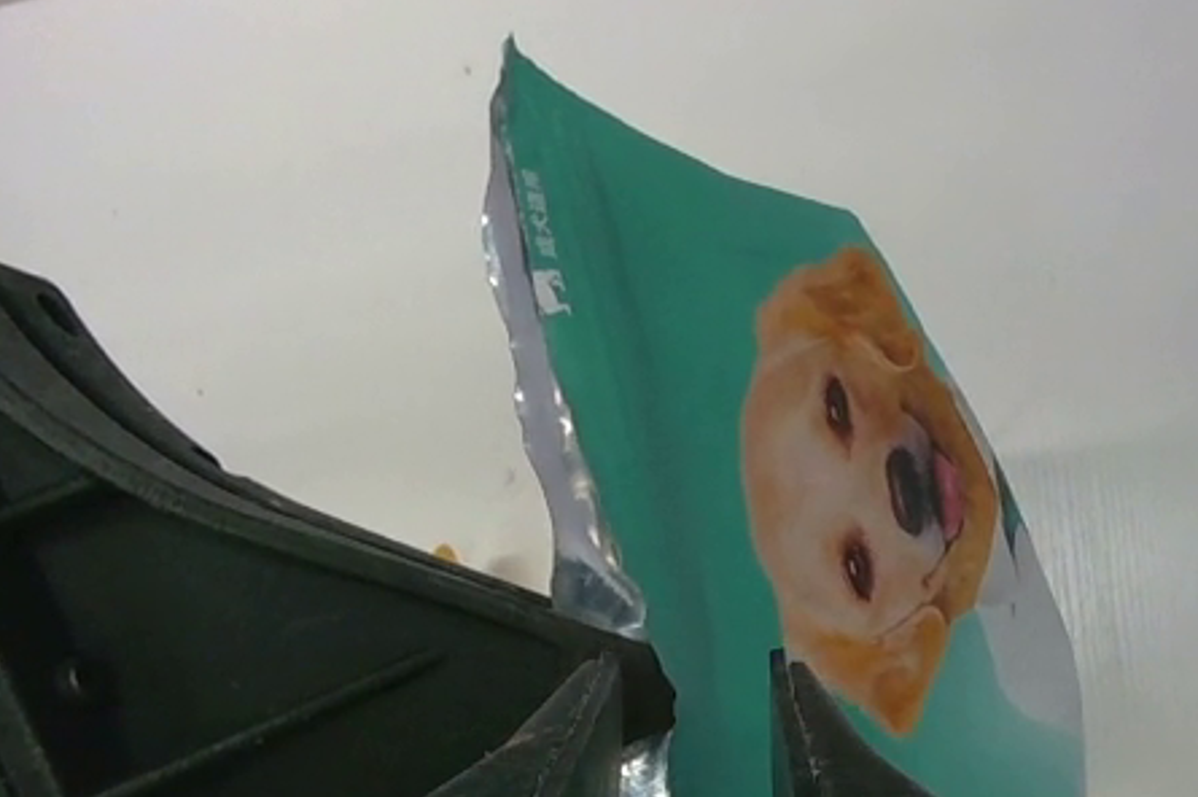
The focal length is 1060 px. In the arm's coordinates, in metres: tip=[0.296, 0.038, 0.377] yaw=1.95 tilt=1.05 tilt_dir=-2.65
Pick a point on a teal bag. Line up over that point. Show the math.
Teal bag: pixel (792, 477)
Spot straight below the gripper: (878, 706)
Gap right in the image: about 0.003 m
Gap up in the image: about 0.046 m
Image right, in the arm's axes = (cos(yaw), sin(yaw)) = (cos(1.95), sin(1.95)) = (-0.370, 0.929)
Image up, in the arm's axes = (-sin(yaw), cos(yaw)) = (-0.929, -0.370)
Move = gap right * image right + gap up * image up = 0.003 * (-0.370, 0.929) + 0.046 * (-0.929, -0.370) = (-0.044, -0.014) m
Goal = tip + move = (0.296, 0.038) + (-0.044, -0.014) = (0.252, 0.024) m
Distance to move = sqrt((-0.044)^2 + (-0.014)^2) = 0.046 m
Lined up to begin with (within 0.02 m)? 0.046 >= 0.02, so no
